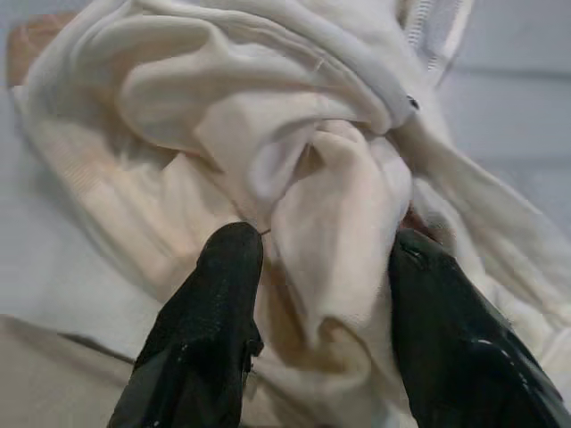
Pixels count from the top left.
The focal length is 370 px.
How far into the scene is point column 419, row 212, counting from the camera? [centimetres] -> The distance from the camera to point column 419, row 212 is 11.4 centimeters.
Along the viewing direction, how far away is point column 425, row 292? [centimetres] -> From the lens, point column 425, row 292 is about 6.9 centimeters away.
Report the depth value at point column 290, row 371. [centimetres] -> Judging by eye, point column 290, row 371 is 9.8 centimeters from the camera.
